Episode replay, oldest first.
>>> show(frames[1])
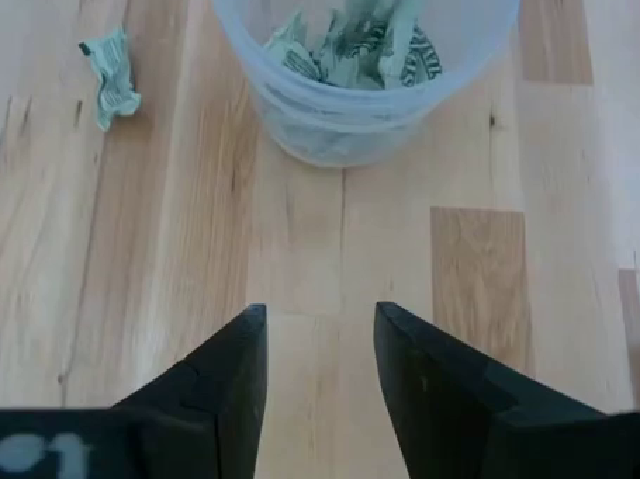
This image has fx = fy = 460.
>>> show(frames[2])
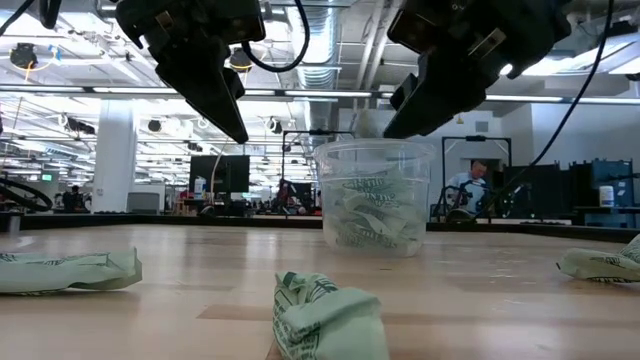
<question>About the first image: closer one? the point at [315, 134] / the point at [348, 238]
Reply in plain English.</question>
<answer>Should be the point at [315, 134].</answer>
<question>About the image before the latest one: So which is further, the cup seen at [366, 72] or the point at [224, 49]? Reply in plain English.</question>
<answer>The point at [224, 49] is farther.</answer>
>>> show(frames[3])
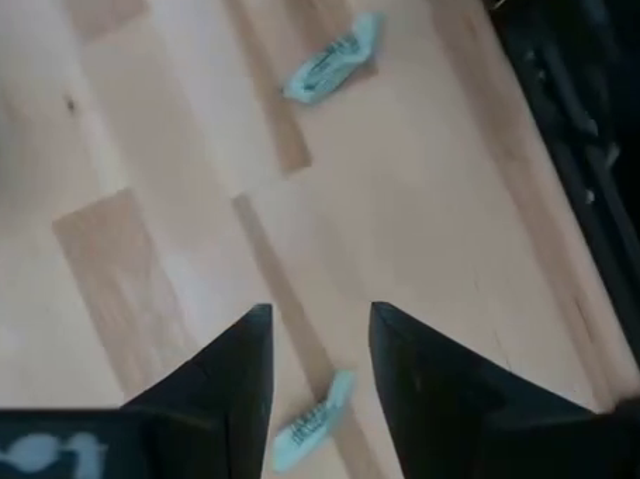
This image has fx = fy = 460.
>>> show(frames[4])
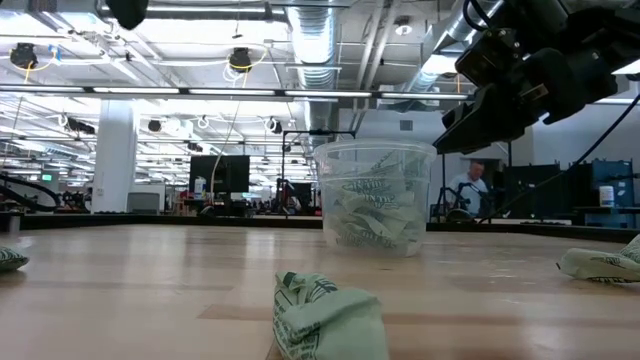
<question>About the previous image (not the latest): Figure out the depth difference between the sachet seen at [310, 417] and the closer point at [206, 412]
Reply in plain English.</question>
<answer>Depth difference is 16.0 centimeters.</answer>
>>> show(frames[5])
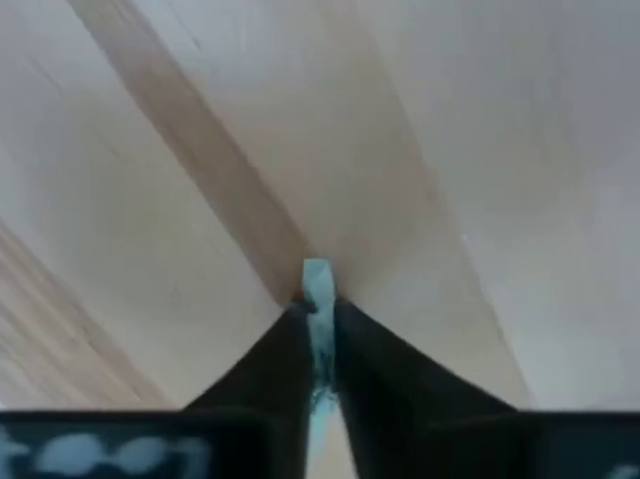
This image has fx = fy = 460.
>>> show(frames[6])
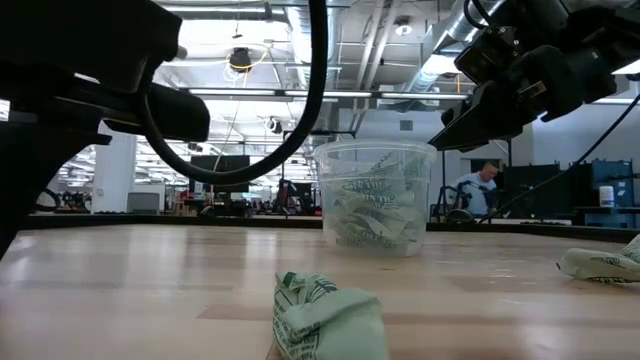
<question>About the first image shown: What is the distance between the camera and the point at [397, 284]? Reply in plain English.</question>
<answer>Roughly 21.8 centimeters from the viewpoint.</answer>
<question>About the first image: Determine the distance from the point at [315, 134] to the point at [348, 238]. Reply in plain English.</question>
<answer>Somewhere around 5.7 centimeters.</answer>
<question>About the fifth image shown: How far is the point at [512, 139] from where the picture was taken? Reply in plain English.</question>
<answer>8.8 centimeters or so.</answer>
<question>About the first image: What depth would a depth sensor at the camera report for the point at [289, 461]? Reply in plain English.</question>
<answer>19.3 centimeters, roughly.</answer>
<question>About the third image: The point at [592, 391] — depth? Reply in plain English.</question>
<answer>I'd estimate 21.7 centimeters.</answer>
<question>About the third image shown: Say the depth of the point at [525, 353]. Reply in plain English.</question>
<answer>It's roughly 21.7 centimeters from the lens.</answer>
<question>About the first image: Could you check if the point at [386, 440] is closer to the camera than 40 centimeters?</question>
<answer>yes</answer>
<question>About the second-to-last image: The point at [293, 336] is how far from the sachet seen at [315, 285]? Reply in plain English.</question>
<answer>Somewhere around 1.7 centimeters.</answer>
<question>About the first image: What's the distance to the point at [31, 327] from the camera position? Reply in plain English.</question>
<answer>I'd say 19.7 centimeters.</answer>
